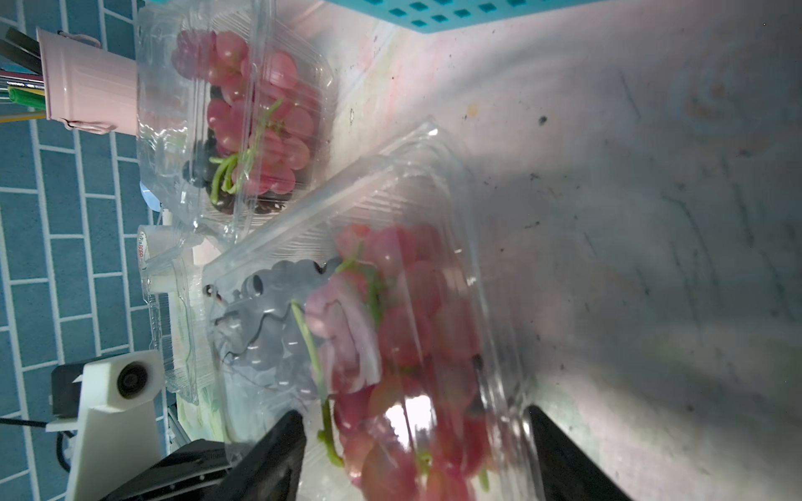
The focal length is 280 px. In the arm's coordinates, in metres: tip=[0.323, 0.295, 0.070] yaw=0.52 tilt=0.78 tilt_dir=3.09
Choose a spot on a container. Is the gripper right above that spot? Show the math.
Container: pixel (232, 75)
Where the gripper would land: (477, 361)
Error right in the image ≈ -0.122 m
Error up in the image ≈ 0.140 m
Image right, in the arm's axes = (cos(yaw), sin(yaw)) = (cos(0.52), sin(0.52)) = (0.868, 0.497)
Image up, in the arm's axes = (-sin(yaw), cos(yaw)) = (-0.497, 0.868)
Move = error right * image right + error up * image up = -0.122 * (0.868, 0.497) + 0.140 * (-0.497, 0.868) = (-0.175, 0.061) m
Target = tip + move = (0.323, 0.295) + (-0.175, 0.061) = (0.148, 0.356) m
Length of the move = sqrt((-0.175)^2 + 0.061^2) = 0.185 m
Lined up (within 0.02 m)? 0.185 >= 0.02, so no
